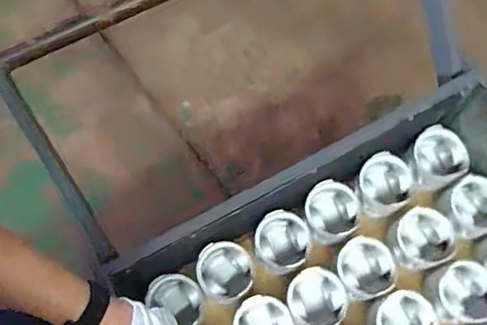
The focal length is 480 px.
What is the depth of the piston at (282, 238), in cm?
92.1
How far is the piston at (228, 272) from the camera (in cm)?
89.9
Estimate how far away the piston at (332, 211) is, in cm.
94.5
